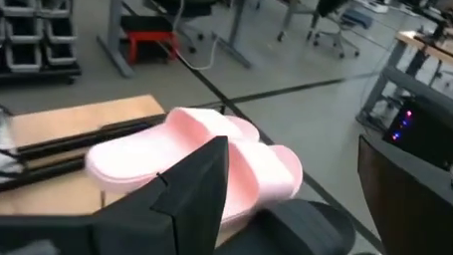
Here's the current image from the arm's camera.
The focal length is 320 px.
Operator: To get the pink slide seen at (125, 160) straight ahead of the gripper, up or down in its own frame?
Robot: Down.
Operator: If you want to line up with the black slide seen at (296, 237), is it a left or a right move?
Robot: Right.
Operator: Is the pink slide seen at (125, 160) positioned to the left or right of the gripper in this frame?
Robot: Left.
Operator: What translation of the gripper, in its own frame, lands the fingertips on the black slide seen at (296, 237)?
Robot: Right: 0.025m, down: 0.198m, forward: 0.160m.
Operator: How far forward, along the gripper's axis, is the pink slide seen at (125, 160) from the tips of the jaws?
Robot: 0.236m.
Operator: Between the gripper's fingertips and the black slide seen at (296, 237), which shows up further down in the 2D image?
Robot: The black slide seen at (296, 237).
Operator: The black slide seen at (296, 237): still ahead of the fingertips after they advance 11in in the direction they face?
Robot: Nope.
